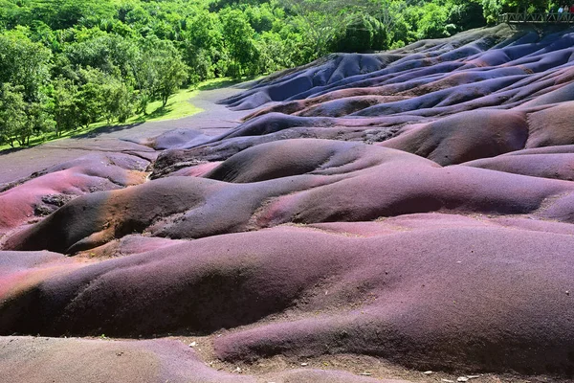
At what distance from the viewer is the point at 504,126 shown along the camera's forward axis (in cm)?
2178

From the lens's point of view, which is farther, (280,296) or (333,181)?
(333,181)

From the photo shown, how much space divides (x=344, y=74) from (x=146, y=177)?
33.8m

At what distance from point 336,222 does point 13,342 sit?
8612 millimetres

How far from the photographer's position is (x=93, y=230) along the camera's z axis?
1762 centimetres

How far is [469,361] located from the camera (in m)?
7.64

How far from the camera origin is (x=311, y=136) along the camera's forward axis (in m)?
28.6

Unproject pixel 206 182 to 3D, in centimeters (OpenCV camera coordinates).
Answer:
(-325, -37, 1894)

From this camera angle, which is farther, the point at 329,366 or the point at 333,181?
the point at 333,181

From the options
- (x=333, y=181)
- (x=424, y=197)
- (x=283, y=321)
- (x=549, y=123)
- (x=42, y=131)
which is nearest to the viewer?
(x=283, y=321)

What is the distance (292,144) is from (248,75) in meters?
53.7

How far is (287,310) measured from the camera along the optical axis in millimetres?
9945

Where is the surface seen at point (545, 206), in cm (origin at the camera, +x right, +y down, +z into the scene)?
(760, 44, 1383)

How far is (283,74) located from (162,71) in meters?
17.0

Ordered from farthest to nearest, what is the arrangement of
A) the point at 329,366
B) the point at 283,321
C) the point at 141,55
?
the point at 141,55, the point at 283,321, the point at 329,366

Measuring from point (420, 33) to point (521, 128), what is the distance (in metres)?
56.3

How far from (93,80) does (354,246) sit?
44727 millimetres

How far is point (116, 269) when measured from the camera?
484 inches

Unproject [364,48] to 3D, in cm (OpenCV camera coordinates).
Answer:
(1075, -1972, 6494)

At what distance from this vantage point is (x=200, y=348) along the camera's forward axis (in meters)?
9.38

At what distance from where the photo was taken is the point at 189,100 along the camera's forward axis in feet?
192

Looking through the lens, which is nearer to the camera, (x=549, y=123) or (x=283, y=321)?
(x=283, y=321)

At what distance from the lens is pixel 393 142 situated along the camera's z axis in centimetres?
2348
